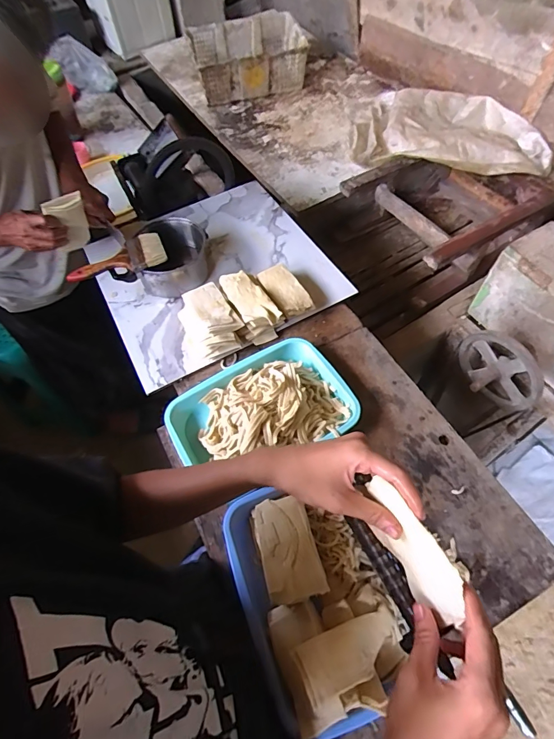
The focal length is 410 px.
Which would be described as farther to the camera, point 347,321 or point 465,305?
point 465,305

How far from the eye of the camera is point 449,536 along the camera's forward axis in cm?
64.3

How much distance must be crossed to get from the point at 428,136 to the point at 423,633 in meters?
1.528

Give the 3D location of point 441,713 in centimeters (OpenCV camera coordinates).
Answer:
(11.7, 24.5, 29.3)

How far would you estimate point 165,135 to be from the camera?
3.885ft

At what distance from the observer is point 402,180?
1.580 meters

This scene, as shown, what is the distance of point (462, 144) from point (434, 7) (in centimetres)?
64.3

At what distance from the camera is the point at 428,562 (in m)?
0.360

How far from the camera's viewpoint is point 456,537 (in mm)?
642

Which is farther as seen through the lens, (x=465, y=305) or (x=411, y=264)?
(x=411, y=264)

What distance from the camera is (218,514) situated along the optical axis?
68.3cm

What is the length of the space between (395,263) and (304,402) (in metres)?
0.935

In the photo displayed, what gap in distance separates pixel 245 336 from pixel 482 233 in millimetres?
814

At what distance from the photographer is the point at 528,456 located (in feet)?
4.925

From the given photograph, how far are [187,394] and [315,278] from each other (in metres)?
0.393

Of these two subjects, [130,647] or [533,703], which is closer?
[130,647]

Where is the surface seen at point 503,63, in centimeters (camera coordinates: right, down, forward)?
(79.0, -106.5, 143.6)

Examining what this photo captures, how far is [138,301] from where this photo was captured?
0.921m

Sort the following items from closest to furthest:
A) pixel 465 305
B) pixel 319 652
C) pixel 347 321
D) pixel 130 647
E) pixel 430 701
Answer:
pixel 430 701 → pixel 130 647 → pixel 319 652 → pixel 347 321 → pixel 465 305

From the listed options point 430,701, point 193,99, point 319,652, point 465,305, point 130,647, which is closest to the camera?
point 430,701

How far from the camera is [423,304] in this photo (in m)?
1.270

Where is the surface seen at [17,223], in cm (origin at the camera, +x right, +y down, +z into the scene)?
(-50.4, -28.4, 80.2)

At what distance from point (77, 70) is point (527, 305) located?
206.6cm
